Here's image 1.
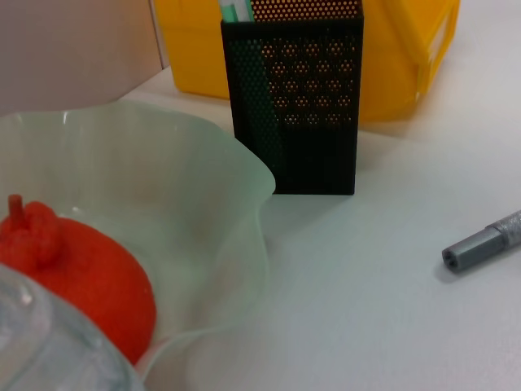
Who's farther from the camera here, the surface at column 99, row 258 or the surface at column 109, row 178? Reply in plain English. I'd go with the surface at column 109, row 178.
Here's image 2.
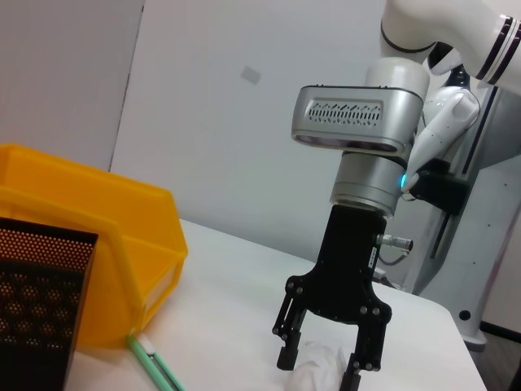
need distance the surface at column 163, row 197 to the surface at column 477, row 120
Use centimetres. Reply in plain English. I'd say 170.0 cm.
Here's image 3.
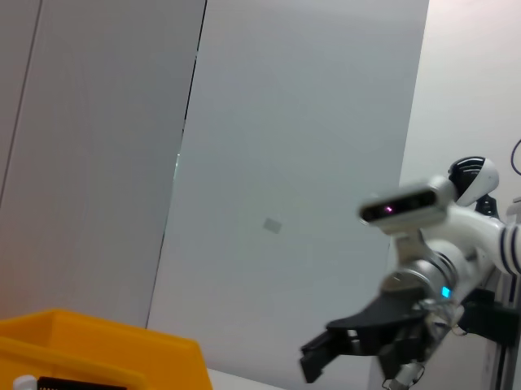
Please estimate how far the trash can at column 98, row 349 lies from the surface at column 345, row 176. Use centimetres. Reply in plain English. ~49.4 cm
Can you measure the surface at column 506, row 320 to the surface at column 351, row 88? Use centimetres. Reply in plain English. They're about 137.6 cm apart.
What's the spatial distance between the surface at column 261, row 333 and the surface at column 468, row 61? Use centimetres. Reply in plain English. roughly 214.5 cm
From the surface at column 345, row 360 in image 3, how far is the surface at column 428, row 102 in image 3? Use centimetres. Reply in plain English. Estimated: 197.1 cm.
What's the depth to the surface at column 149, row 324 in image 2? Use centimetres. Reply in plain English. Roughly 48.9 cm.
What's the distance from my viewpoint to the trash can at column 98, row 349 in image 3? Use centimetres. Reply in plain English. Its depth is about 56.6 cm.
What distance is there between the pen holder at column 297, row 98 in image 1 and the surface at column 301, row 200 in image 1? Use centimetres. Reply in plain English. Roughly 6.7 cm in a straight line.
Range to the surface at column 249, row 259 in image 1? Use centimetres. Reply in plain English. Around 20.1 cm.
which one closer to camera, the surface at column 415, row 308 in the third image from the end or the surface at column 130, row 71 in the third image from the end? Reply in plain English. Should be the surface at column 415, row 308 in the third image from the end.
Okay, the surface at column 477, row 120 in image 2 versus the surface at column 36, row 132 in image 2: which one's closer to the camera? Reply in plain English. It looks like the surface at column 36, row 132 in image 2 is nearer.
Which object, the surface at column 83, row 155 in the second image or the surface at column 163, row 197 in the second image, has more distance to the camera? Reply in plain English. The surface at column 83, row 155 in the second image is the farther one.
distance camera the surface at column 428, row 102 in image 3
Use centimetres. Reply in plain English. Looks like 251.3 cm.
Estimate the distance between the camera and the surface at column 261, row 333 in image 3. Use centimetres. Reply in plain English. Roughly 86.8 cm from the viewpoint.
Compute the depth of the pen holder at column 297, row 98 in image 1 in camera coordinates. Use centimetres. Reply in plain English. 26.9 cm from the camera.
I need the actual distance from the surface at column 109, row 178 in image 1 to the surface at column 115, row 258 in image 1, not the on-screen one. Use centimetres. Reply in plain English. Around 10.1 cm, point to point.
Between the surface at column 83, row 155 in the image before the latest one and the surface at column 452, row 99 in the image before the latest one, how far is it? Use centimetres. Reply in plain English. roughly 146.5 cm
